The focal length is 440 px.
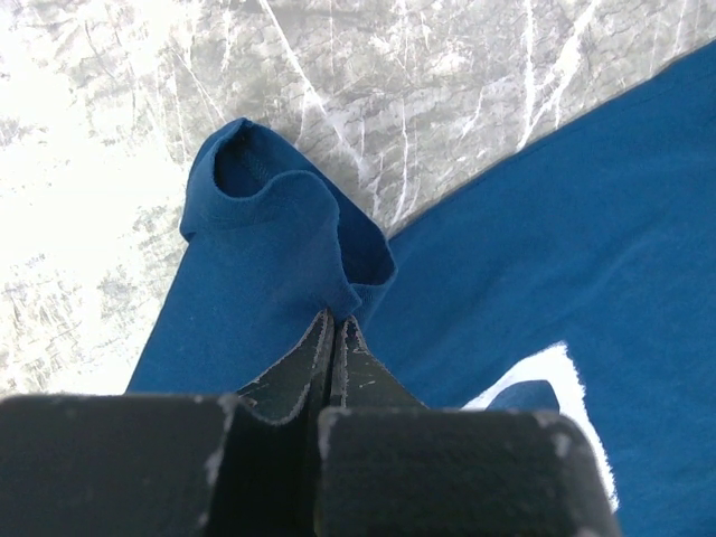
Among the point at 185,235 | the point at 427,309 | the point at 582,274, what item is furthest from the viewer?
the point at 582,274

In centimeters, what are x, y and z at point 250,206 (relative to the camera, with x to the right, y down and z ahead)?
(-4.6, -2.8, 18.8)

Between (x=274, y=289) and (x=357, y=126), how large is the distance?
0.319 ft

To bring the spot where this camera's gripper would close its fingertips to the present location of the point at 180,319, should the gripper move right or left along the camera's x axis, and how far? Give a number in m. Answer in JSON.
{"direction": "left", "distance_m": 0.082}

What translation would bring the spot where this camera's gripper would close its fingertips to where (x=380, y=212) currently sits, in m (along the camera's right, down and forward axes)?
(0.019, -0.051, 0.094)

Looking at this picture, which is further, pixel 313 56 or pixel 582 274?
pixel 582 274

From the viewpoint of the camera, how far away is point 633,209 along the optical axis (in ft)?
0.933

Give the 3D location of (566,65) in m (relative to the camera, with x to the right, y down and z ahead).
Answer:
(0.123, -0.120, 0.253)

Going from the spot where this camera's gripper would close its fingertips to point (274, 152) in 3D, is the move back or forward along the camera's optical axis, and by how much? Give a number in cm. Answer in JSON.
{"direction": "forward", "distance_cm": 6.5}

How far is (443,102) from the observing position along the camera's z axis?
23.9 centimetres

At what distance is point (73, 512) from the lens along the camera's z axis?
0.029 meters

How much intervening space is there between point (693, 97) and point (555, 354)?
0.611 feet

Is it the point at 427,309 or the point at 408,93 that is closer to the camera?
the point at 408,93

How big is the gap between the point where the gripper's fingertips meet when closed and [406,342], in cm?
12.1

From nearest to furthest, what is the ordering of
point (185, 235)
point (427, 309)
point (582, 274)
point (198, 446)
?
point (198, 446), point (185, 235), point (427, 309), point (582, 274)

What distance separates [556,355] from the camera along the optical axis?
0.294 meters

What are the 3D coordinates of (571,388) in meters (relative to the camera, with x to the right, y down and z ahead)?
(0.150, 0.082, 0.304)

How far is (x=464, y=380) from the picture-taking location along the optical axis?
0.278 metres

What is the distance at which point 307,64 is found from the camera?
21.7cm

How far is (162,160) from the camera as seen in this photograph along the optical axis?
0.210 meters

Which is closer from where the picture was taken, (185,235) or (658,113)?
(185,235)

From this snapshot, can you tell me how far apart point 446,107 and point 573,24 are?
0.301ft

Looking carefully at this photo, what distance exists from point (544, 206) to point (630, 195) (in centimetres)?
6.5

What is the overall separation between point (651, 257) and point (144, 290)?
319 mm

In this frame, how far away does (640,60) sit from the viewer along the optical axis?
0.869 feet

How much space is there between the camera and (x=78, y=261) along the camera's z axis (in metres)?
0.210
